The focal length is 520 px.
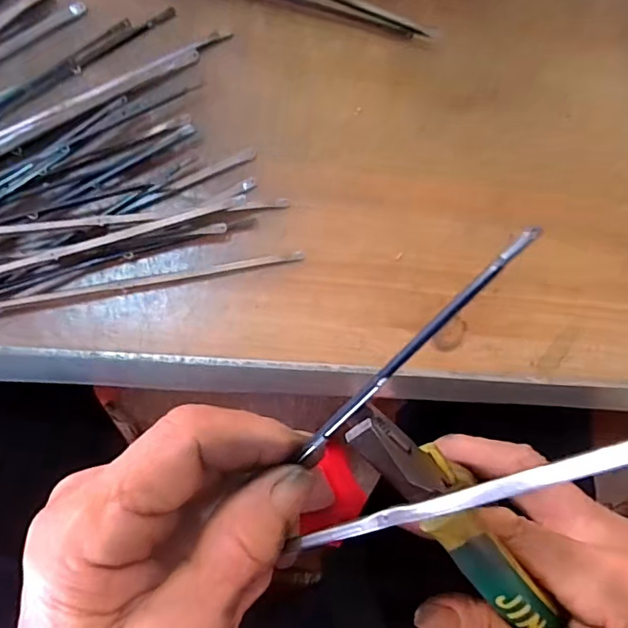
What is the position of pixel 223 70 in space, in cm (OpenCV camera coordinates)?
(-4.7, -12.5, 28.0)

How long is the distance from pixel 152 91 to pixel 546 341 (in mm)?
249

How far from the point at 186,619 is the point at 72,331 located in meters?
0.163

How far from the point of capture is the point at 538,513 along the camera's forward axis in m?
0.202

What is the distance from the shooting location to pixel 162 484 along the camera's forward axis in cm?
14.0

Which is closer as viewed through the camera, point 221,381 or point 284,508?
point 284,508

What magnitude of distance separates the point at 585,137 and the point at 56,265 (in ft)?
0.967

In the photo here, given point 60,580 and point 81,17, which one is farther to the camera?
point 81,17

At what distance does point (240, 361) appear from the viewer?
0.877ft

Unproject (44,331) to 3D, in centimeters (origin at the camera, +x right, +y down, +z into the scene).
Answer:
(-13.0, 0.9, 25.2)

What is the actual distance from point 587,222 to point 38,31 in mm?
304

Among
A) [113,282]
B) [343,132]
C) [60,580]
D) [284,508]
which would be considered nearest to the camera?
[60,580]

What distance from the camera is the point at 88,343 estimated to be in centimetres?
25.6

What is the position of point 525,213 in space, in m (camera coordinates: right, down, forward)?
(0.119, -0.055, 0.298)

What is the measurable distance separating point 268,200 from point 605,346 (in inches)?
8.20

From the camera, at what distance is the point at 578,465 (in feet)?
0.360

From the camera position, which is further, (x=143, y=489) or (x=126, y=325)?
(x=126, y=325)

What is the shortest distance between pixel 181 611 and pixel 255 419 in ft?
0.181

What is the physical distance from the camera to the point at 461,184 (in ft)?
0.971

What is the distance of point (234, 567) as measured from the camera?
5.60 inches

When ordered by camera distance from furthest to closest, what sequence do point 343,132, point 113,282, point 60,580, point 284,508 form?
point 343,132
point 113,282
point 284,508
point 60,580

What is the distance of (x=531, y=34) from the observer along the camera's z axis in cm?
30.8

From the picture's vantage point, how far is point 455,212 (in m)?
0.293
